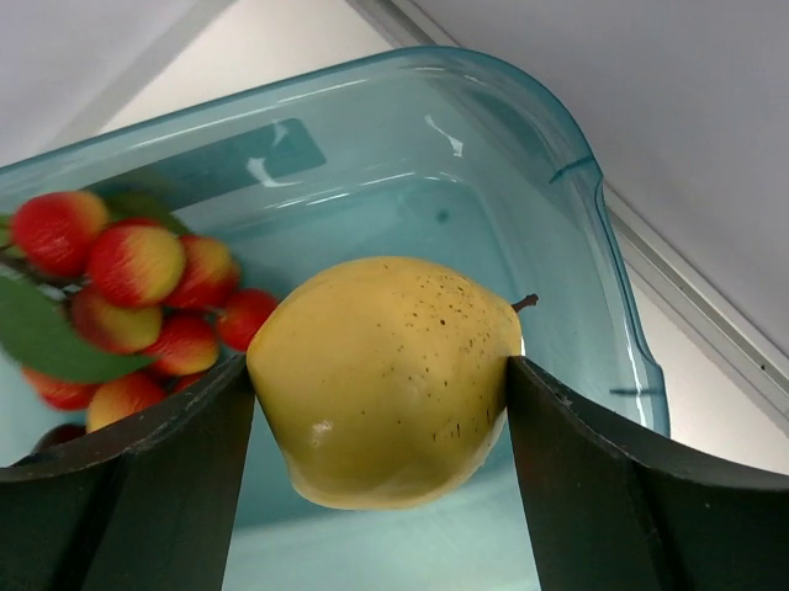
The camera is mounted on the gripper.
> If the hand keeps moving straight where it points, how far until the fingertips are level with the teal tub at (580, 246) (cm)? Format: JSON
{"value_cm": 7}
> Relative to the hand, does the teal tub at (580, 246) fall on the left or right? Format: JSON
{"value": "right"}
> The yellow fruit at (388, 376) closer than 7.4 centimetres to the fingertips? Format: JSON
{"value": true}
